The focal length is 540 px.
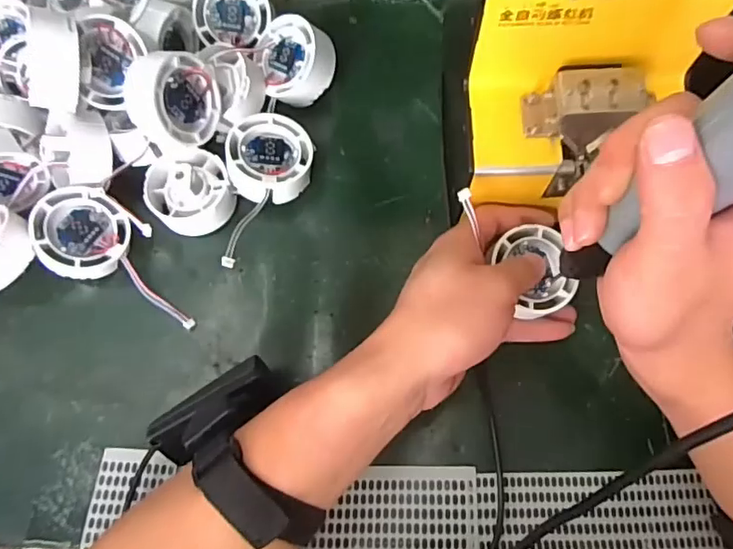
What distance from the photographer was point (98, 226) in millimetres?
354

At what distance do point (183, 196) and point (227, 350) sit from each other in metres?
0.107

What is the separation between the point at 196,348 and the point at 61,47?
18.7cm

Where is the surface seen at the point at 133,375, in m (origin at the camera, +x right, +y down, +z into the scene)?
(-0.148, 0.065, 0.349)

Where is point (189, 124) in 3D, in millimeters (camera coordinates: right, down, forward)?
(-110, -93, 351)

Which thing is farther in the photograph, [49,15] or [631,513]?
[49,15]

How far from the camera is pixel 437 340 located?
9.98 inches

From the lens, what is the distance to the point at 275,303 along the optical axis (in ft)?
1.154

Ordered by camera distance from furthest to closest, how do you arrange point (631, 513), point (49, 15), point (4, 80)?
point (4, 80), point (49, 15), point (631, 513)

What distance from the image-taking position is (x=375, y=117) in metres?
0.393

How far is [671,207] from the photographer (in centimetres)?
16.9

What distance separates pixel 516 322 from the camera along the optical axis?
1.088ft

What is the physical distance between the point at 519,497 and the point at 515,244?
15.0 cm

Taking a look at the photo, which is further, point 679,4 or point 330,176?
point 330,176

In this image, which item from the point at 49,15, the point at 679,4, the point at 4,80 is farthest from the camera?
the point at 4,80

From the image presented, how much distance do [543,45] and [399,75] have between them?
0.126m

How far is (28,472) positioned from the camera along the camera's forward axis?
362 millimetres

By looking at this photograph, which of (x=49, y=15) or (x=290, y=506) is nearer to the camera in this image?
(x=290, y=506)

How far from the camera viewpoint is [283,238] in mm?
368

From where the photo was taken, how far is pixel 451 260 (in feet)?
0.887

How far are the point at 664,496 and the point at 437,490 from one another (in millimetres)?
123

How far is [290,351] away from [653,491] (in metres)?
0.222

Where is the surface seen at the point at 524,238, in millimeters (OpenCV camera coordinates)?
(94, -21, 319)
